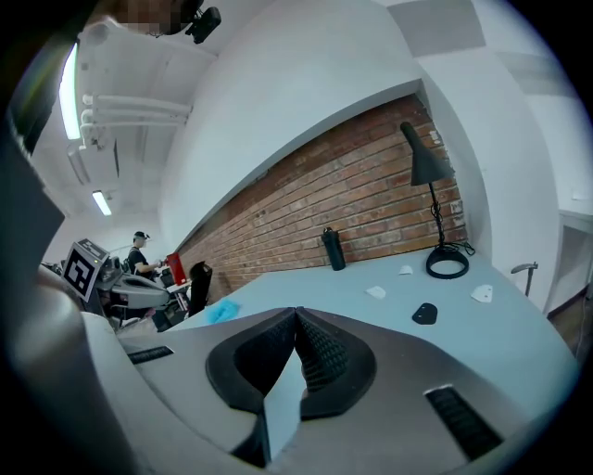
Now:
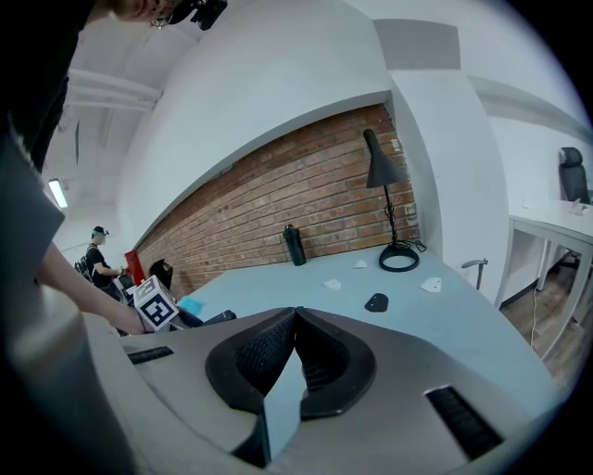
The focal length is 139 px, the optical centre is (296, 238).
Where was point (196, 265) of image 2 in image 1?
[235, 267]
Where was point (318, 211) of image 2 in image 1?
[358, 213]
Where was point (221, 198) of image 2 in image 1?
[259, 203]
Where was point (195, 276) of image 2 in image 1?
[233, 278]
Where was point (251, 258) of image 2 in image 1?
[288, 261]
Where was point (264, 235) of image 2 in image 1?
[302, 238]
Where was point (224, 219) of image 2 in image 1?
[262, 223]
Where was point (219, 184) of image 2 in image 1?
[255, 189]
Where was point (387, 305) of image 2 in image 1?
[436, 317]
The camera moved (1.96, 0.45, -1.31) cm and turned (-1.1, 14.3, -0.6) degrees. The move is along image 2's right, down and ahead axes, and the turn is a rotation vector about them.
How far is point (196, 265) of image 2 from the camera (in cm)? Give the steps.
Match in image 1: (235, 267)
Lens distortion: too large to triangulate
Estimated depth ≈ 118.0 cm
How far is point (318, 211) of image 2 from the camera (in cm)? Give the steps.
Match in image 1: (358, 213)
Lens distortion: small
Without the rotation = (358, 213) rotated by (1.1, -14.3, 0.6) degrees = (320, 213)
Shift in x = 320 - 318 = 2 px, too small to triangulate
Estimated depth ≈ 69.7 cm
